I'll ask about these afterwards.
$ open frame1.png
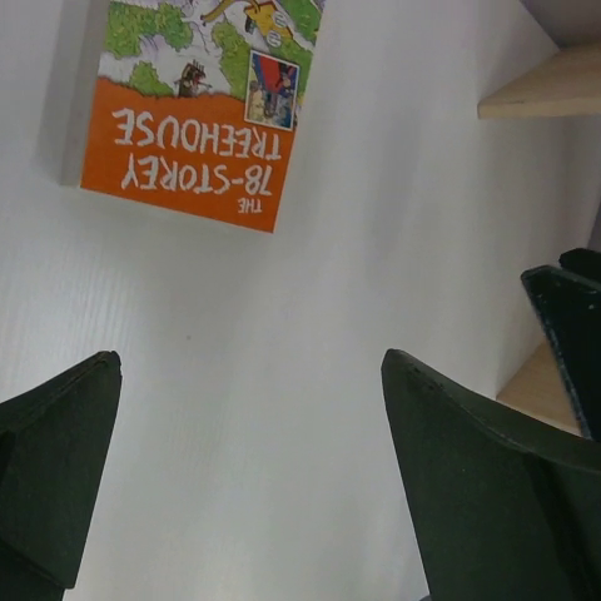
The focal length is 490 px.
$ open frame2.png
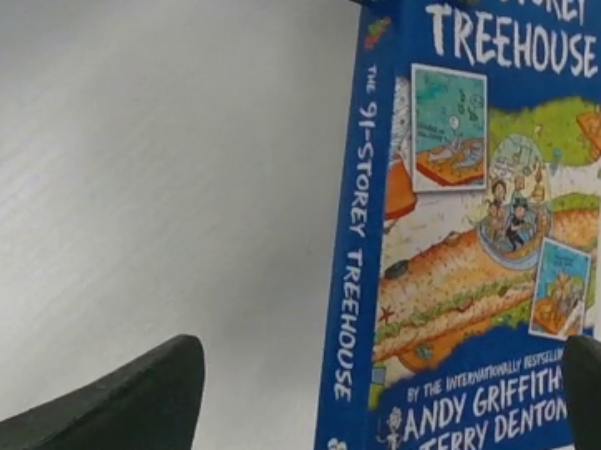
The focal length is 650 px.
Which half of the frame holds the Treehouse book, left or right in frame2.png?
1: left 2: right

2: right

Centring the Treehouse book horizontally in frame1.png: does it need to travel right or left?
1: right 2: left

1: right

